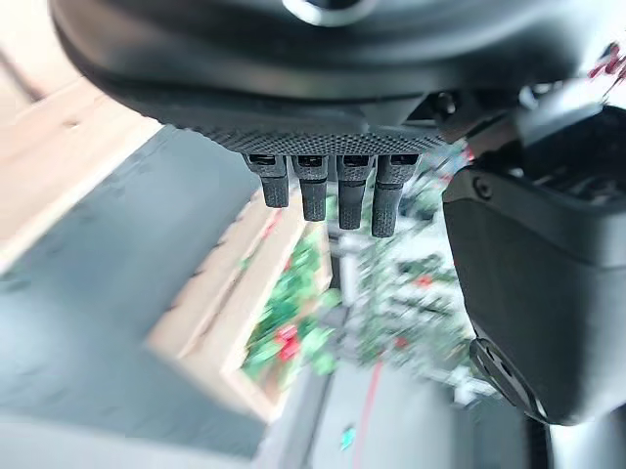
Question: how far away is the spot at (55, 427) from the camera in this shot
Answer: 0.329 m

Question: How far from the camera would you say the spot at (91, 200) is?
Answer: 0.322 m

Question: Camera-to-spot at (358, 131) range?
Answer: 0.067 m

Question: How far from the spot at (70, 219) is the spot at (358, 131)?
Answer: 0.362 m

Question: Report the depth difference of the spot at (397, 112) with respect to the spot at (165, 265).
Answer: -0.381 m

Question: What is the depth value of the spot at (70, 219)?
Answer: 0.306 m

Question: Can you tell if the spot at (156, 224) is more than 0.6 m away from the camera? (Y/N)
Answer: N

